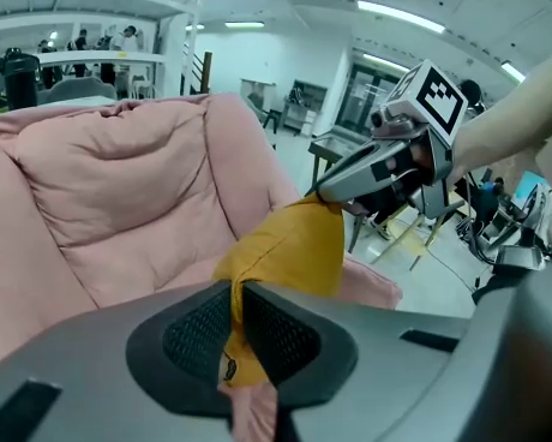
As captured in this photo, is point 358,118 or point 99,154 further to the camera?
point 358,118

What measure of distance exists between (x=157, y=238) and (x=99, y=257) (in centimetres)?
12.4

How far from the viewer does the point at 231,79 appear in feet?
13.63

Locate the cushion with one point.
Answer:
[292, 248]

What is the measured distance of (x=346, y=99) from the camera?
5.37 m

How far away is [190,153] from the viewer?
1.097ft

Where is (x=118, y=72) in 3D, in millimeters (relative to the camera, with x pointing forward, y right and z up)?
(2044, -3122, 2982)

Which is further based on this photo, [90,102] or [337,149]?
[337,149]

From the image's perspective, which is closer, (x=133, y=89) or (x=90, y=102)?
(x=90, y=102)

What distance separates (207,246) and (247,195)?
0.16m

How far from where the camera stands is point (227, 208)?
450 millimetres

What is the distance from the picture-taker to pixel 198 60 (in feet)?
11.20

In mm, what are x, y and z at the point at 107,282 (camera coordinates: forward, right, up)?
(224, -274, -119)

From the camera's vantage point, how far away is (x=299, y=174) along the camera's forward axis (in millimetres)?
2464

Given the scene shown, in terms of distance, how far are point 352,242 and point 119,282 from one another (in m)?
1.41

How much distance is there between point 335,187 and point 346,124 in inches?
275.66

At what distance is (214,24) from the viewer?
3257 mm

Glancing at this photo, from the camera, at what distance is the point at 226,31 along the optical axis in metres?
3.36
